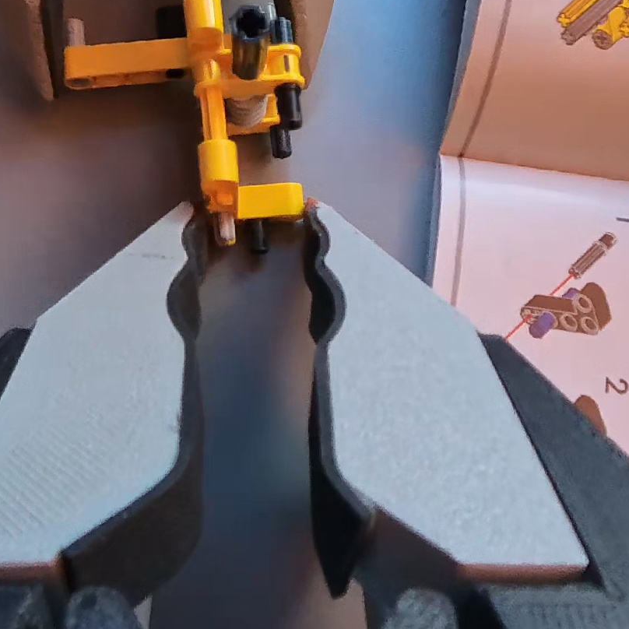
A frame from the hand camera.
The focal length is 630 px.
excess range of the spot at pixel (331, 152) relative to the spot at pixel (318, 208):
3.1 centimeters.
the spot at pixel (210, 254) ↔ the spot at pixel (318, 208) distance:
3.5 centimeters.
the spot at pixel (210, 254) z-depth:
15.1 centimeters.
